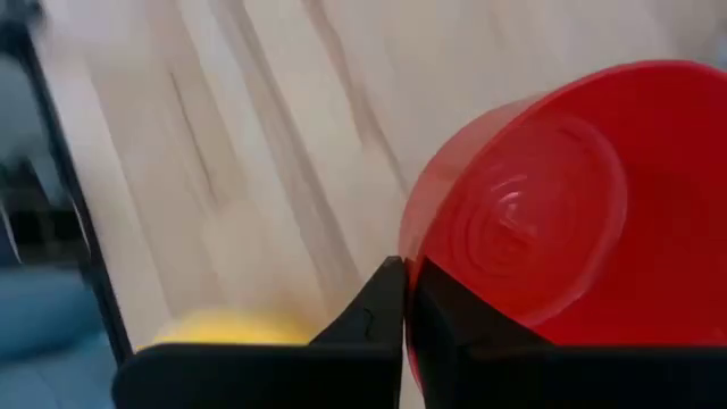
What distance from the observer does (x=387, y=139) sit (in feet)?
0.691

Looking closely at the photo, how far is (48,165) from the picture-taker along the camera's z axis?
283 millimetres

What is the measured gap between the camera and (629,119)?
0.383 ft

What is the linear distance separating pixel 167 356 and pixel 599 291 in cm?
14.9

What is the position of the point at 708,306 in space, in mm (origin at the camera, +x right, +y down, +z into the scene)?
(111, 32, 118)

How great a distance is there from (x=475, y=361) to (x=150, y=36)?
0.314 meters

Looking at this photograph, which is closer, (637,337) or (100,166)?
(637,337)

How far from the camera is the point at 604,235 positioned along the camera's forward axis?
0.137 metres

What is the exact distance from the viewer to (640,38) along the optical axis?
0.174 metres

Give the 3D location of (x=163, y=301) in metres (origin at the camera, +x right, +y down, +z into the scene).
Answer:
(-0.143, 0.067, 0.257)

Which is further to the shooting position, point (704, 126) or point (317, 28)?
point (317, 28)

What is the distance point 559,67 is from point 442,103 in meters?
0.060

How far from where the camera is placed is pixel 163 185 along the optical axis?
10.24 inches

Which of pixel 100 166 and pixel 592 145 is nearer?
pixel 592 145

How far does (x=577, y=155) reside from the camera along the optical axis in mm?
129

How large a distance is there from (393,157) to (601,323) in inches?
4.94

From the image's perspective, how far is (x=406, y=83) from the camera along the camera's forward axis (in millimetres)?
209

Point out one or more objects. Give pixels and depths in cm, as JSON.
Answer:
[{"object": "bowl", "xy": [545, 216], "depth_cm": 13.4}]
